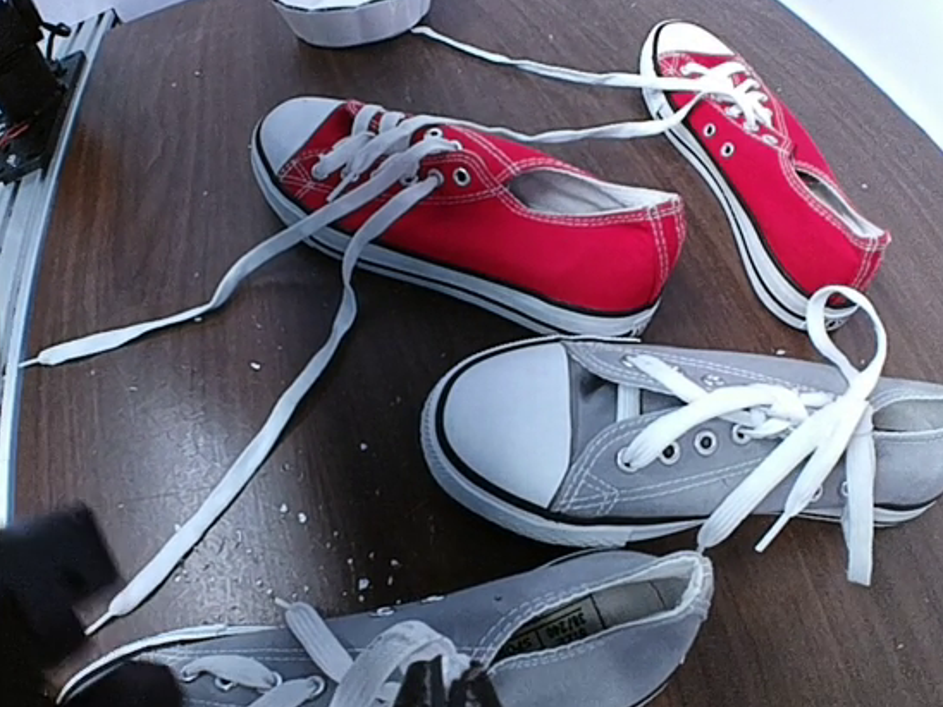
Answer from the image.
### Looking at this photo, which direction (right or left) should the gripper shift to avoid the grey shoe at (580, 635)?
left

### Starting at the grey shoe at (580, 635) in the picture, would you move down or up to reach the red shoe at (558, 248)?
up

### For the gripper to line itself up with the red shoe at (558, 248), does it need to move left or right?
right

